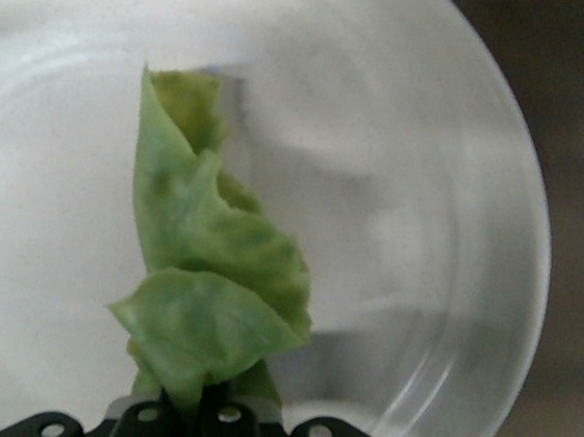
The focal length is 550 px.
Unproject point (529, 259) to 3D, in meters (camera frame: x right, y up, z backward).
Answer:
(0.055, -0.009, -0.133)

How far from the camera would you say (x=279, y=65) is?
0.413ft

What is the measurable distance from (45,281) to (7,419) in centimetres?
5.0

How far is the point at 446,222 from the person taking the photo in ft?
0.457

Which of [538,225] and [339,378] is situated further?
[339,378]

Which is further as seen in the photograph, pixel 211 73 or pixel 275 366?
pixel 275 366

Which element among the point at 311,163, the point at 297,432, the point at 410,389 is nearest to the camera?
the point at 297,432

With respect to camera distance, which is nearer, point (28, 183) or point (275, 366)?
point (28, 183)

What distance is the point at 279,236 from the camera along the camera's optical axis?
126 millimetres

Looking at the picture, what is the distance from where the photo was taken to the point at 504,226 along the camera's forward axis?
13.3 centimetres

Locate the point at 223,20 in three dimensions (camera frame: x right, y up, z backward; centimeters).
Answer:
(-1.5, 4.4, -11.8)

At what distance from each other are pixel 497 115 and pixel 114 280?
105 millimetres

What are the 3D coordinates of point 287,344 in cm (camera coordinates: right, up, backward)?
(-0.1, -2.9, -12.8)

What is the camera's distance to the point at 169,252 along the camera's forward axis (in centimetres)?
12.0

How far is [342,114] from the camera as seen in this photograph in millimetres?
130

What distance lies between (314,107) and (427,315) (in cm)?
6.4

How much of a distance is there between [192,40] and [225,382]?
0.271ft

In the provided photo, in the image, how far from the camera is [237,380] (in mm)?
128

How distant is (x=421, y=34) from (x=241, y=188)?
53mm

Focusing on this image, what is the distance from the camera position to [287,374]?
162mm

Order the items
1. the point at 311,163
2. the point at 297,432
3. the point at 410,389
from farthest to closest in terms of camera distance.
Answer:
the point at 410,389 → the point at 311,163 → the point at 297,432

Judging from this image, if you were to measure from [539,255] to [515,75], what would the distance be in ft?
0.139

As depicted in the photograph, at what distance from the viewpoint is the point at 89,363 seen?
0.159 meters
